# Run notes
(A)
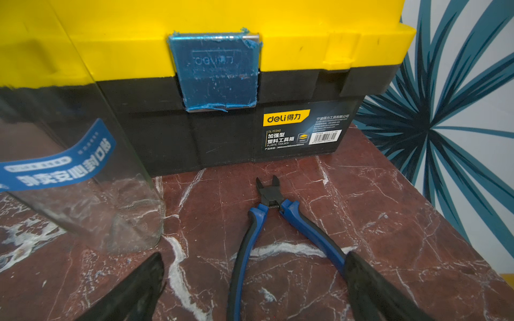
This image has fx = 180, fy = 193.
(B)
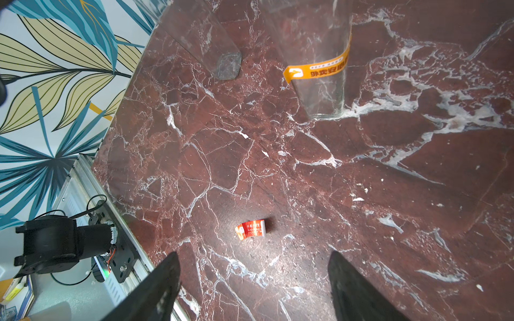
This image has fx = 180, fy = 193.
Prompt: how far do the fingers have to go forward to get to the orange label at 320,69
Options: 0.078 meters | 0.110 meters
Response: 0.110 meters

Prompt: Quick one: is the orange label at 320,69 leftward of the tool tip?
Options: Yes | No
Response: No

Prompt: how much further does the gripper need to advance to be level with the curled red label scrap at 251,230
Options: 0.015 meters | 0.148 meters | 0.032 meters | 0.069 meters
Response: 0.148 meters

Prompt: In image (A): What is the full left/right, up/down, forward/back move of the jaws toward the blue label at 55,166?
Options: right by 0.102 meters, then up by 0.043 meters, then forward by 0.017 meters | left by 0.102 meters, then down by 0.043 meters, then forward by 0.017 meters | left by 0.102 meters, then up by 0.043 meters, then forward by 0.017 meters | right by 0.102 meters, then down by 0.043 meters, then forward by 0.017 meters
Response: left by 0.102 meters, then up by 0.043 meters, then forward by 0.017 meters

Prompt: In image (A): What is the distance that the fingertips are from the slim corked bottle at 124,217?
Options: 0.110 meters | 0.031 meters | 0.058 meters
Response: 0.110 meters

